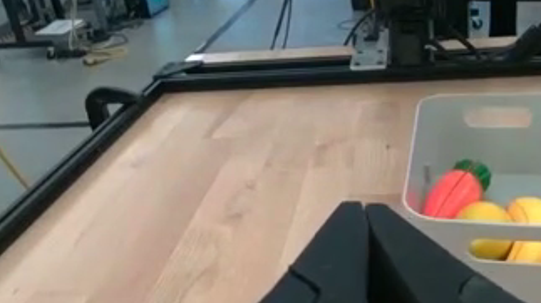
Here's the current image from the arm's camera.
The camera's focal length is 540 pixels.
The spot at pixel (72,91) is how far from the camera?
approximately 3.269m

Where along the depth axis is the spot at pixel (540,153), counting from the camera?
approximately 0.458m

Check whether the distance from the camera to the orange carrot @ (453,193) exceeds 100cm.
no

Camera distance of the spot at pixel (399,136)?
approximately 0.581m

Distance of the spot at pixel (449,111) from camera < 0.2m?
no

